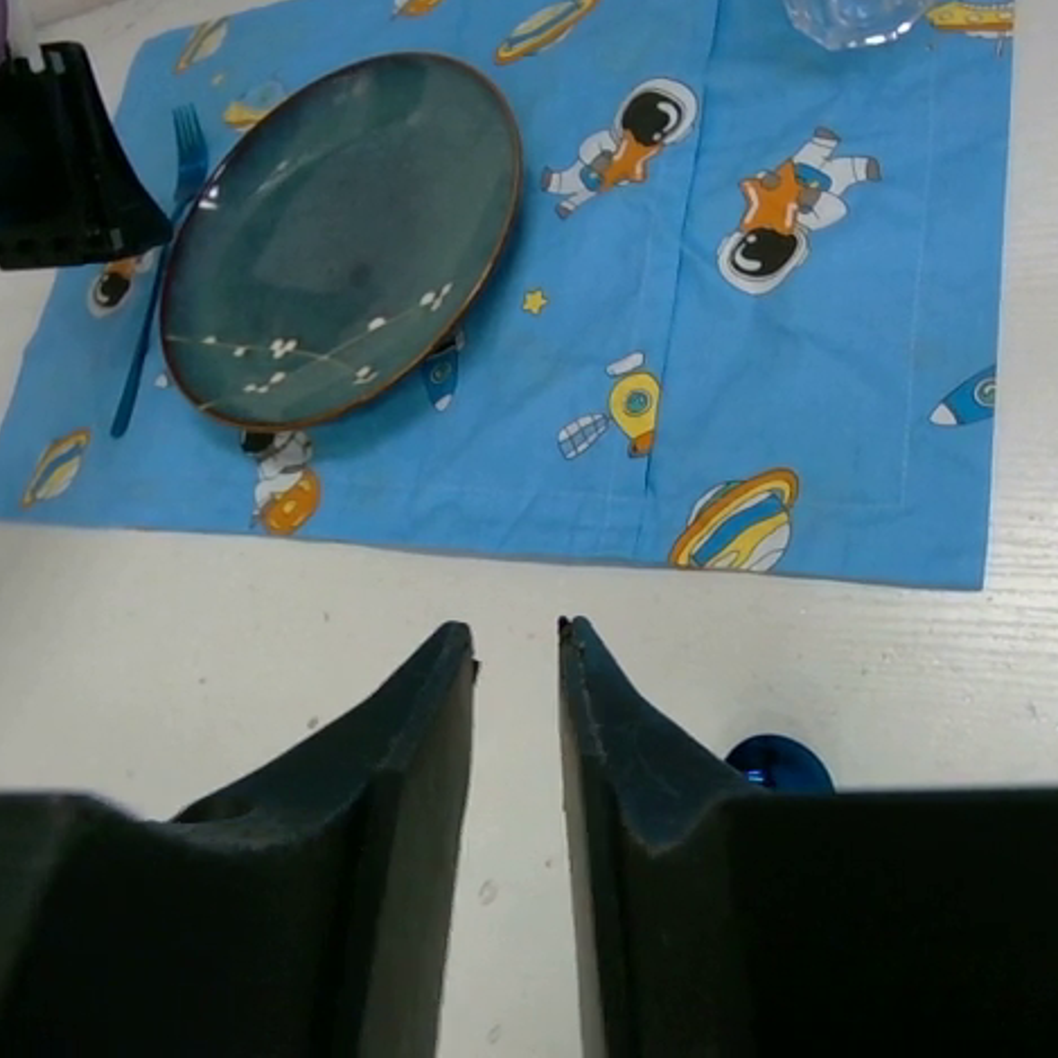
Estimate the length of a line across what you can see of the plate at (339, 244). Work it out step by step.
Real span: about 21.2 cm
Edges: (185, 395), (493, 87)
Apparent span = sqrt((493 - 185)^2 + (395 - 87)^2) = 436 px
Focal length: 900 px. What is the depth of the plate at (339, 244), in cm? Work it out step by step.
Depth = focal length * real span / apparent span = 900 * 21.2 / 436 = 43.8 cm
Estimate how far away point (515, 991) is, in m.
0.310
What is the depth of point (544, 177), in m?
0.422
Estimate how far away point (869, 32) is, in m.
0.372
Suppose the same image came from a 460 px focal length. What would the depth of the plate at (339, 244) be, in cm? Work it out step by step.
Depth = focal length * real span / apparent span = 460 * 21.2 / 436 = 22.4 cm
